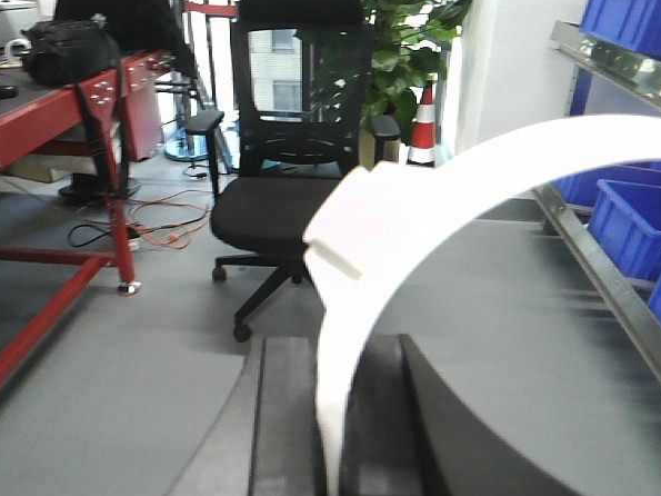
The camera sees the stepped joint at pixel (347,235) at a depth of 0.10 m.
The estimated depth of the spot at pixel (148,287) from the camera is 1.98 m.
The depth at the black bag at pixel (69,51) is 1.51 m.
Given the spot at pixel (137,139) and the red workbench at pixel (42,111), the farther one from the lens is the spot at pixel (137,139).
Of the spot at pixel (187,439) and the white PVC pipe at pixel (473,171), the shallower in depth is the white PVC pipe at pixel (473,171).
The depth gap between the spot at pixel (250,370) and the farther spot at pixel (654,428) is 1.36 m.
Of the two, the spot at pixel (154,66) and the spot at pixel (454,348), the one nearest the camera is the spot at pixel (454,348).
